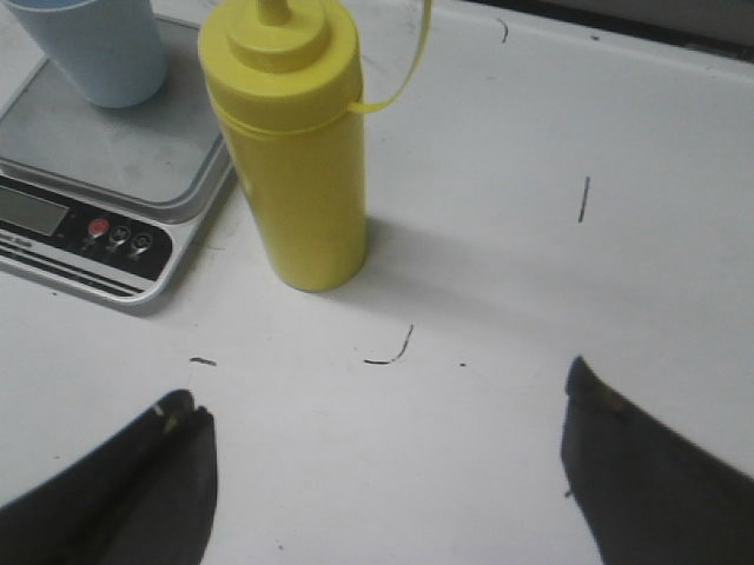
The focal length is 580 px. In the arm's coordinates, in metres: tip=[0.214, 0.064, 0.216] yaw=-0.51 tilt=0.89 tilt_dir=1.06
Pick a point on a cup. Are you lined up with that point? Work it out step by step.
Cup: pixel (103, 44)
Where the gripper would land if lowered straight down: (388, 537)
Gap right in the image ≈ -0.146 m
Gap up in the image ≈ 0.231 m
Image right, in the arm's axes = (cos(yaw), sin(yaw)) = (cos(-0.51), sin(-0.51)) = (0.873, -0.488)
Image up, in the arm's axes = (-sin(yaw), cos(yaw)) = (0.488, 0.873)
Move = gap right · image right + gap up · image up = -0.146 · (0.873, -0.488) + 0.231 · (0.488, 0.873) = (-0.015, 0.273) m
New position = tip + move = (0.214, 0.064) + (-0.015, 0.273) = (0.199, 0.337) m
Distance to move = √((-0.015)² + 0.273²) = 0.273 m
Lined up (within 0.02 m)? 0.273 ≥ 0.02, so no
